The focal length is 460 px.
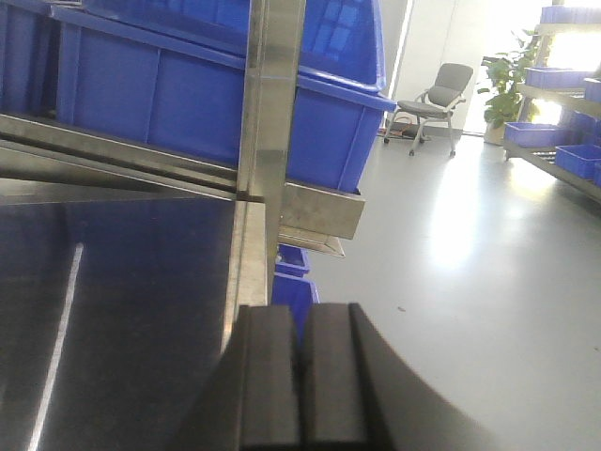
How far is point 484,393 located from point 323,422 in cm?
148.6

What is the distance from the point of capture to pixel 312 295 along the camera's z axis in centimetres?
110.6

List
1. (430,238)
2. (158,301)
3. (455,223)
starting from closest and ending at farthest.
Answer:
(158,301), (430,238), (455,223)

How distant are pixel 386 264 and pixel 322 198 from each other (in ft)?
4.710

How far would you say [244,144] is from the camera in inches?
23.23

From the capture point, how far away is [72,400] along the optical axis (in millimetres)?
274

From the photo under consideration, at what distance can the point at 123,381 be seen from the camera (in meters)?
0.293

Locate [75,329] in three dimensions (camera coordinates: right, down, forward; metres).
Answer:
(-0.159, 0.083, 0.332)

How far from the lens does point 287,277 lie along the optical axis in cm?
109.7

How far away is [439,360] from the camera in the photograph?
1.486 meters

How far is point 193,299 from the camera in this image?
384 mm

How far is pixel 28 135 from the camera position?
1.976 feet

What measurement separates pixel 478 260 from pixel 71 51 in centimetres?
198.1

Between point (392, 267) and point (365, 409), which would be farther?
point (392, 267)

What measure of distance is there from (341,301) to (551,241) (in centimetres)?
133.6

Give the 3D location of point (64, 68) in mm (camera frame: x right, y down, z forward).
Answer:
(-304, -185, 605)

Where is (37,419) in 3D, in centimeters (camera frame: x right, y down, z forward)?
(-14.5, 11.4, 25.9)

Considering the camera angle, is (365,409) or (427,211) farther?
(427,211)

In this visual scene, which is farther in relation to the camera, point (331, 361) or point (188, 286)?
point (188, 286)

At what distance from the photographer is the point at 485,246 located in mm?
2330

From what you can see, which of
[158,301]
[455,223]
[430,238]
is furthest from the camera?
[455,223]

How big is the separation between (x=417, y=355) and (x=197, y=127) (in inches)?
45.23

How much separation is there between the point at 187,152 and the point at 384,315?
3.964 ft
